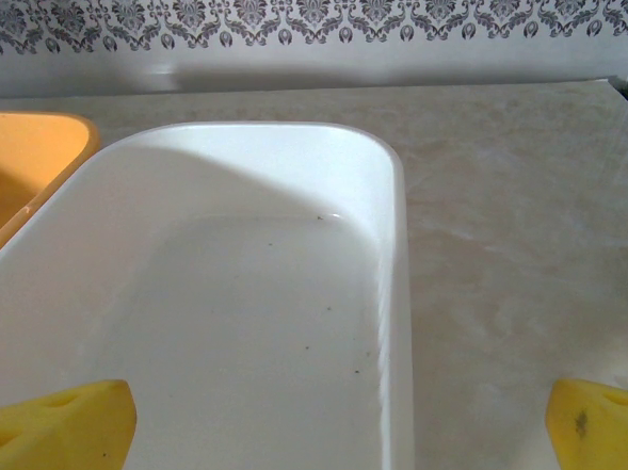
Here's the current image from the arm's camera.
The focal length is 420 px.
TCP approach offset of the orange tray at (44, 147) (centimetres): 21.3
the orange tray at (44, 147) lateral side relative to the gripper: left
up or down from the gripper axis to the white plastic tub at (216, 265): down
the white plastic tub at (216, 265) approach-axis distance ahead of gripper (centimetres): 14.5
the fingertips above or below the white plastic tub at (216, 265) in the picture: below
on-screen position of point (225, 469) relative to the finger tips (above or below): below
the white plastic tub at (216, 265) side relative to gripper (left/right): left
